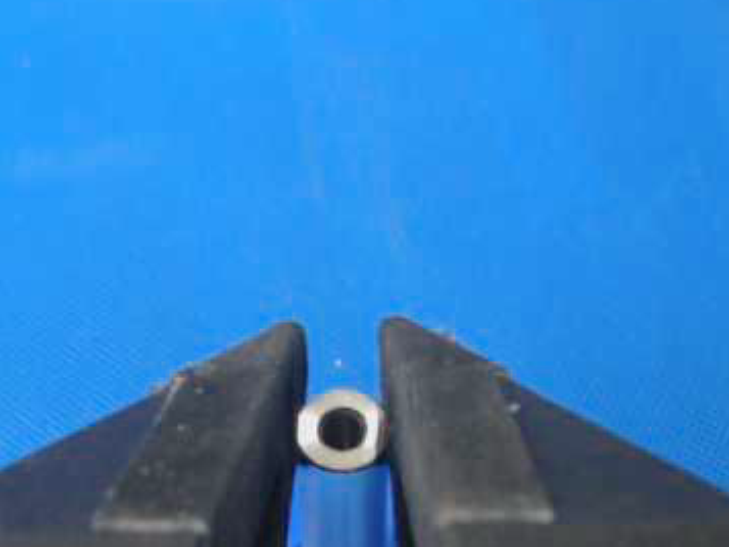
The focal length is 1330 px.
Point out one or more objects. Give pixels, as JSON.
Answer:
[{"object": "shaft", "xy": [342, 429]}]

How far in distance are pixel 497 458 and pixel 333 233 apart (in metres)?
0.170

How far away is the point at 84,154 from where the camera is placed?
0.930ft

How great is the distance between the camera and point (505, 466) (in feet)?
0.332

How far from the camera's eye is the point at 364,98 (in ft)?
0.963

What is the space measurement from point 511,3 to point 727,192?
71mm

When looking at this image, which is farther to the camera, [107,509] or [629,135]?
[629,135]

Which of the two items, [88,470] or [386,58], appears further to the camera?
[386,58]

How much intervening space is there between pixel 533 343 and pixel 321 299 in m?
0.042

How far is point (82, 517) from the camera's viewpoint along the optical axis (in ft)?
0.319

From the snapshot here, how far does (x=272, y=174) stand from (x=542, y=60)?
0.068m

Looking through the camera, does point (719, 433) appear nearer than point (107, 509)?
No

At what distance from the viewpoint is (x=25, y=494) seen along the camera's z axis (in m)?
0.103

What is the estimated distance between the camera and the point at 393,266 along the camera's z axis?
0.266 meters

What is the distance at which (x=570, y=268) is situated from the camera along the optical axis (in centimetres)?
26.6

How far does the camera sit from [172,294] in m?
0.262

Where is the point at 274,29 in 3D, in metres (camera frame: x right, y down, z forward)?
(-0.021, -0.056, 0.306)

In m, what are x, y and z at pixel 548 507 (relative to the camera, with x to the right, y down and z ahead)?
(0.013, 0.017, 0.097)
